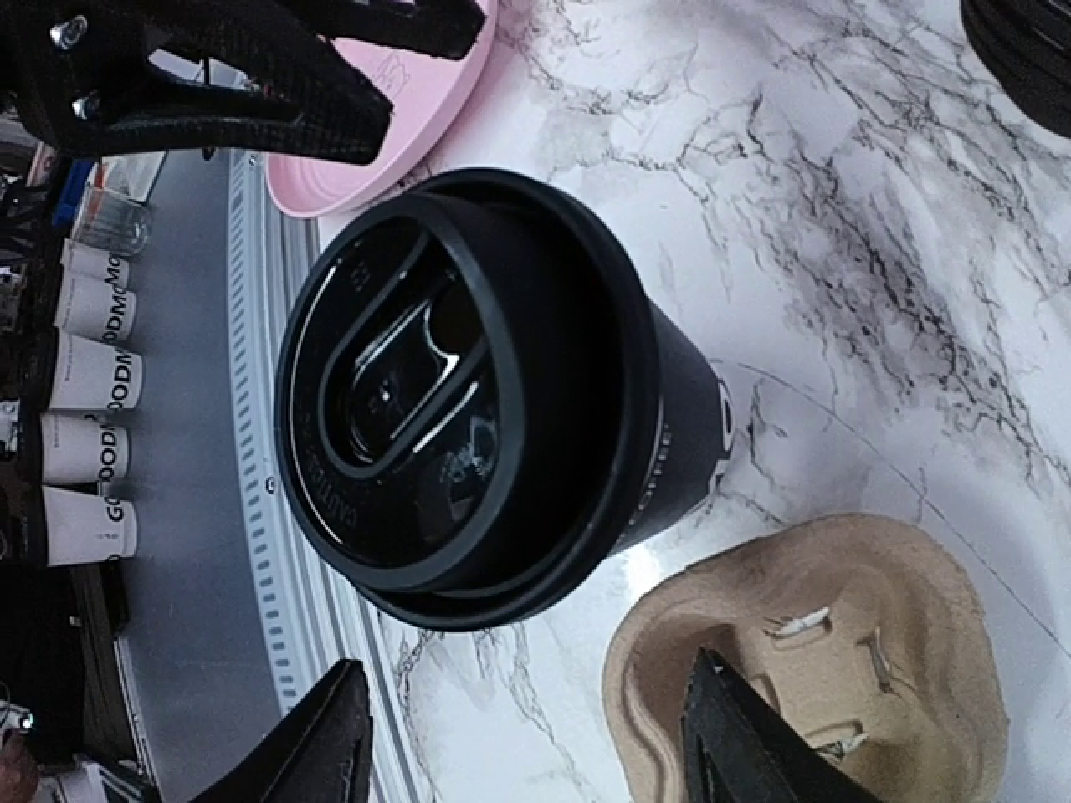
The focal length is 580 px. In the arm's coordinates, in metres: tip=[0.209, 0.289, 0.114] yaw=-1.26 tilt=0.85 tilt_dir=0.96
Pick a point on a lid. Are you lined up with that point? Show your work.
Lid: pixel (444, 442)
Going straight down, the gripper lands at: (656, 626)
Error right in the image ≈ -0.004 m
Error up in the image ≈ 0.044 m
Image right, in the arm's axes = (cos(yaw), sin(yaw)) = (cos(-1.26), sin(-1.26)) = (0.306, -0.952)
Image up, in the arm's axes = (-sin(yaw), cos(yaw)) = (0.952, 0.306)
Move = error right × image right + error up × image up = -0.004 × (0.306, -0.952) + 0.044 × (0.952, 0.306) = (0.041, 0.017) m
Target = tip + move = (0.209, 0.289) + (0.041, 0.017) = (0.250, 0.306) m
Length of the move = √(0.041² + 0.017²) = 0.044 m
Lined up (within 0.02 m)? 0.044 ≥ 0.02, so no
